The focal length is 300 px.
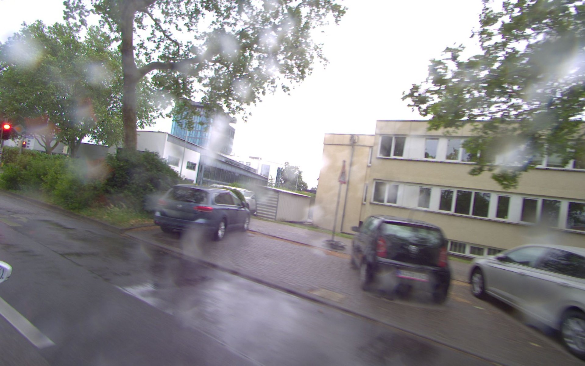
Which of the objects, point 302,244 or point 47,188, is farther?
point 47,188

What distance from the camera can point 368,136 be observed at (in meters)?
23.0

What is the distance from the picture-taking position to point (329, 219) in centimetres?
2398

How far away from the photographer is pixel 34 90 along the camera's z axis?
3366 cm

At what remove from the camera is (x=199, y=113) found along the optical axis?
1317 centimetres

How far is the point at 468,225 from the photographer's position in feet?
53.1

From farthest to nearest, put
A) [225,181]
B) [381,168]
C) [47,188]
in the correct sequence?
[225,181]
[381,168]
[47,188]

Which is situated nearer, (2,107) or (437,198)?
(437,198)

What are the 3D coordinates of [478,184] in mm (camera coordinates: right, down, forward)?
(9924, -366, 16132)

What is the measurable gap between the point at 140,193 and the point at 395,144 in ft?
47.7

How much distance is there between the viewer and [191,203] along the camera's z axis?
7966mm

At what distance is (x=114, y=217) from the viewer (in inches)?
346

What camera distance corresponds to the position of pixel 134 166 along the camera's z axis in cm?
1073

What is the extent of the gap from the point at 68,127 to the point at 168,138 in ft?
46.8

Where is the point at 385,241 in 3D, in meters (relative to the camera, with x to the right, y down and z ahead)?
(1.73, 0.92, 5.70)

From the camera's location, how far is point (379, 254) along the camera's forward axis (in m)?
5.74

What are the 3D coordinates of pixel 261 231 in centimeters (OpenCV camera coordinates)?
(-125, 153, 1168)

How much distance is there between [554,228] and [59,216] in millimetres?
20387

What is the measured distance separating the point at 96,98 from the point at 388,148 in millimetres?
40126

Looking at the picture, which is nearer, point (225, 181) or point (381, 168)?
point (381, 168)

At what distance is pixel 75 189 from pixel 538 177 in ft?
66.4

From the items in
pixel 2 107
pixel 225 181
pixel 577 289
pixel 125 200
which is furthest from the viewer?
pixel 225 181

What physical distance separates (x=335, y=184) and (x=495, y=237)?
11.4 metres
